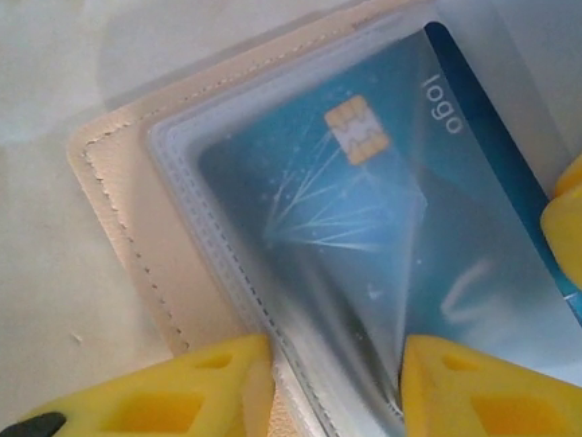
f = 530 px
If this photo were flipped top to bottom, which half would the part of the flat tan folding card holder at <112, 179> appear in, left or right? Answer in JSON. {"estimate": "left"}
Suppose the image is mirrored so that its top and bottom trade places. Is the flat tan folding card holder at <112, 179> then on the right or left side? Answer in JSON. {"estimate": "left"}
